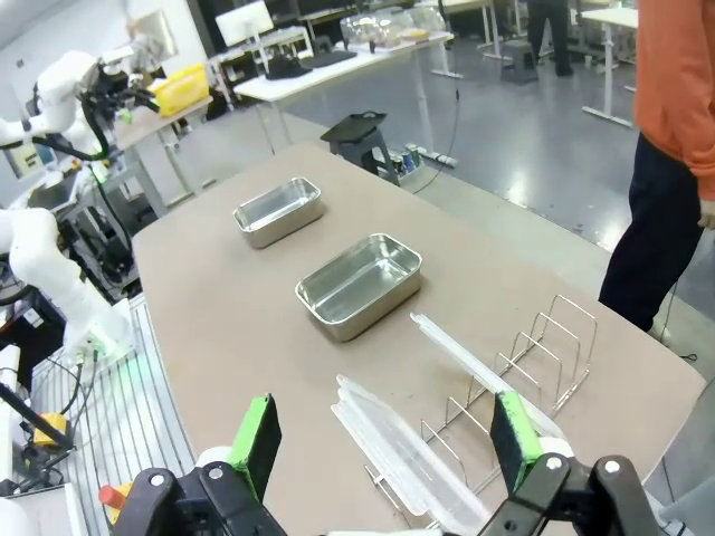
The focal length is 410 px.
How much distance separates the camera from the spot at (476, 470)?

39.4 cm or so.

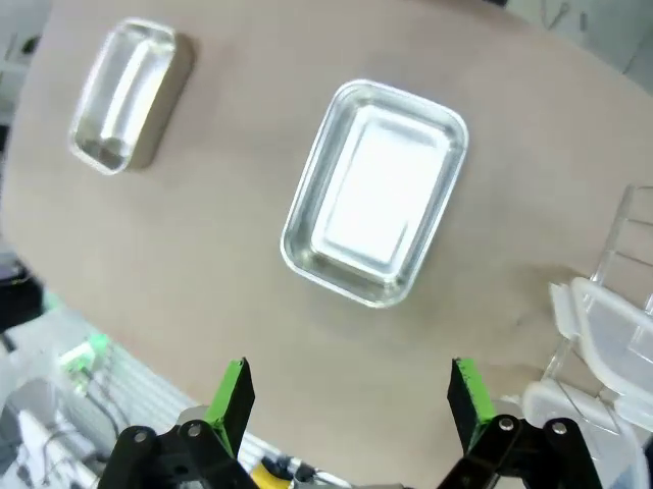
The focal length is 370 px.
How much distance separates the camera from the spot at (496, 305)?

33.0 cm or so.

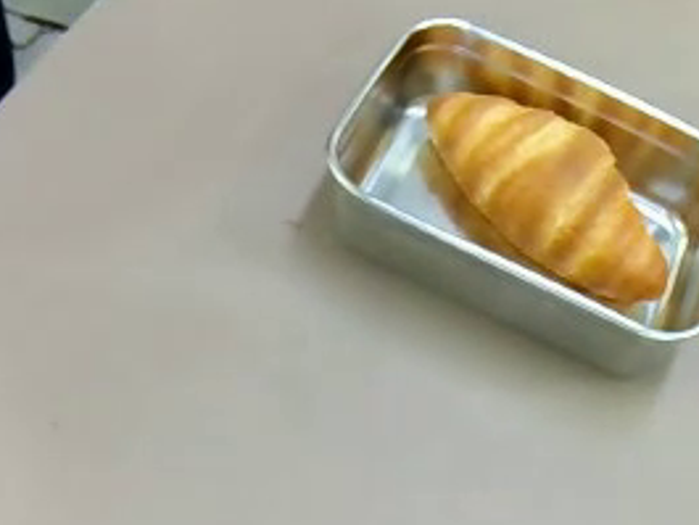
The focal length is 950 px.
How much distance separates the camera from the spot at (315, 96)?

50.3 cm or so.

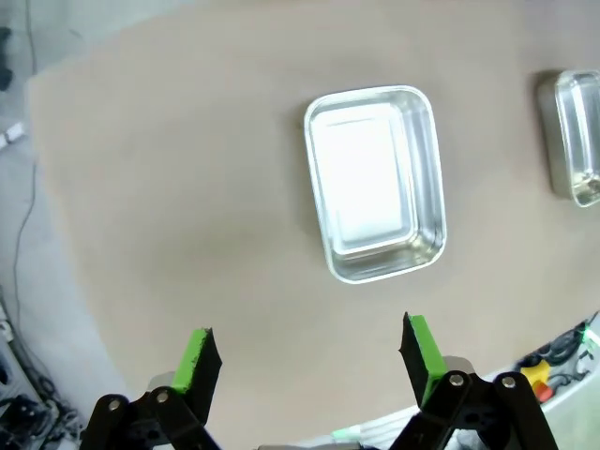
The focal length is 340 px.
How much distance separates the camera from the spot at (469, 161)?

37.0 cm or so.

